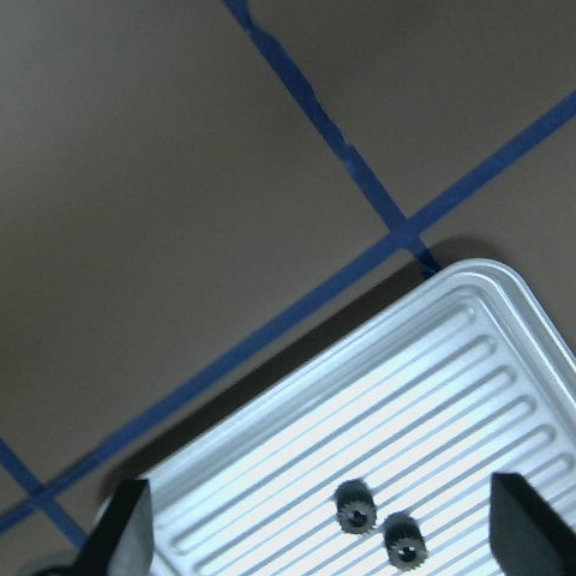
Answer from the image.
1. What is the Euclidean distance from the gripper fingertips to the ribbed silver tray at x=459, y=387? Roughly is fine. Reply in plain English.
Right now, the ribbed silver tray is 0.16 meters from the gripper tips.
